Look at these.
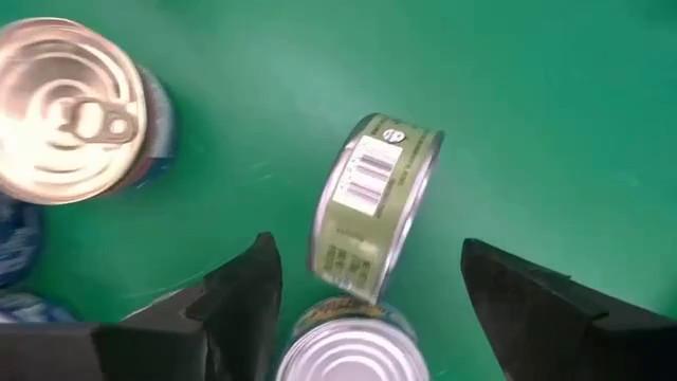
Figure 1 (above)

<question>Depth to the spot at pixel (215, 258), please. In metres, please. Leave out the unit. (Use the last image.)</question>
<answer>0.201</answer>
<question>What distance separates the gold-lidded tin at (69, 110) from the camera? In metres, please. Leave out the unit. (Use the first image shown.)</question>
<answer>0.156</answer>
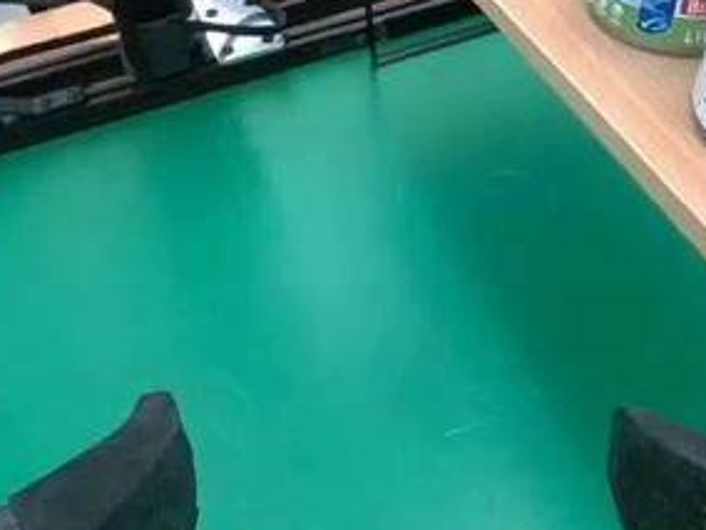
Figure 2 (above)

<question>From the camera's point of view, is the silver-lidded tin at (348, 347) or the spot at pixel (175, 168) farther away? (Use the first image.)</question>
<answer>spot at pixel (175, 168)</answer>
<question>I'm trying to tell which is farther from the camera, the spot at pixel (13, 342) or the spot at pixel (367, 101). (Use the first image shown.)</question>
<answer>spot at pixel (367, 101)</answer>
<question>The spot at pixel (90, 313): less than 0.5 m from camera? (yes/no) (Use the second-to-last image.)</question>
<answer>yes</answer>
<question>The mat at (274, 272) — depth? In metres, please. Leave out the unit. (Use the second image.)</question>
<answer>0.477</answer>
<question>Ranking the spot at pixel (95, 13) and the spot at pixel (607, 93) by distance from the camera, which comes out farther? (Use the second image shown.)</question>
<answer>spot at pixel (95, 13)</answer>
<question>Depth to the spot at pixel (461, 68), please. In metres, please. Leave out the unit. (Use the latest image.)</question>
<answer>0.592</answer>
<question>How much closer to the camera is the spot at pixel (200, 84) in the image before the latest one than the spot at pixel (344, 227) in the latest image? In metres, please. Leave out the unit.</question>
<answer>0.298</answer>
